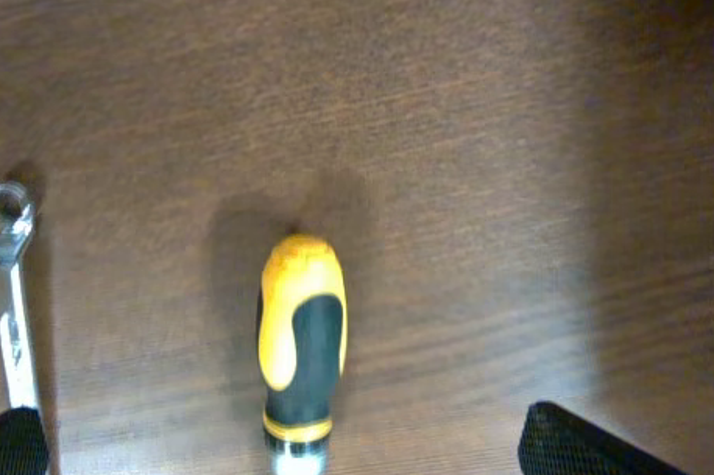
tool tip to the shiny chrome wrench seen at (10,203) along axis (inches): 4.1
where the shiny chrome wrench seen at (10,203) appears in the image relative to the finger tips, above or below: above
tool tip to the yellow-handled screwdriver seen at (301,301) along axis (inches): 2.5
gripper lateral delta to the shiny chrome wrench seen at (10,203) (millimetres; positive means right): -101
